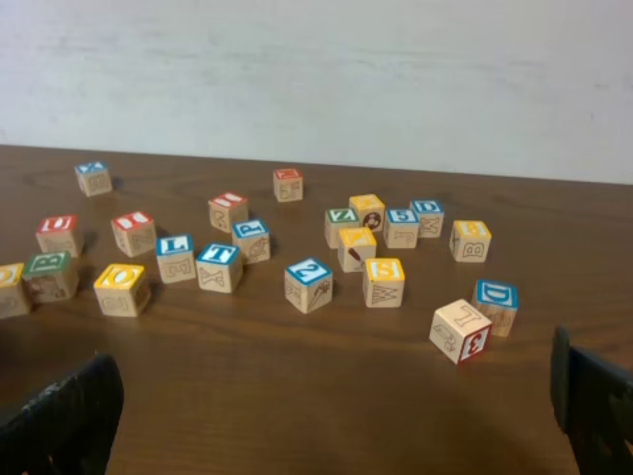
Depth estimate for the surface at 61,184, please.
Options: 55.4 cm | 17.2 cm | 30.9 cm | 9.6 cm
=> 55.4 cm
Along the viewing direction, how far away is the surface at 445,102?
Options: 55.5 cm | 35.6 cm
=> 55.5 cm
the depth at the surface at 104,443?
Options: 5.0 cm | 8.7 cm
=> 8.7 cm
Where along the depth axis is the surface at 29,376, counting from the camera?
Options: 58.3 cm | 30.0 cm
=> 30.0 cm
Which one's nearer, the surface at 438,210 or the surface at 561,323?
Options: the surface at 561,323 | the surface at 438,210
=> the surface at 561,323
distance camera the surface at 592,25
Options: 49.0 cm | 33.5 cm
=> 49.0 cm
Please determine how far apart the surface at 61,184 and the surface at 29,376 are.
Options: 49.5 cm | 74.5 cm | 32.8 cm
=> 32.8 cm
